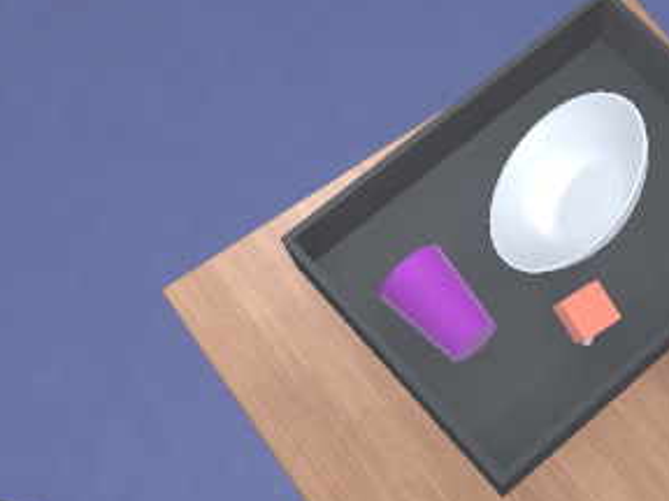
Question: Pixel (154, 89) is how far from the camera? Report lengths in cm.
Answer: 224.6 centimeters

Question: Let me know whether the block at (586, 311) is farther from the camera than 200 centimeters. True or false?
Answer: False

Question: I want the one farther from the camera, pixel (19, 335) or pixel (444, 140).
Answer: Pixel (19, 335)

Question: Depth reading at pixel (567, 372)? Report lengths in cm.
Answer: 97.8 centimeters

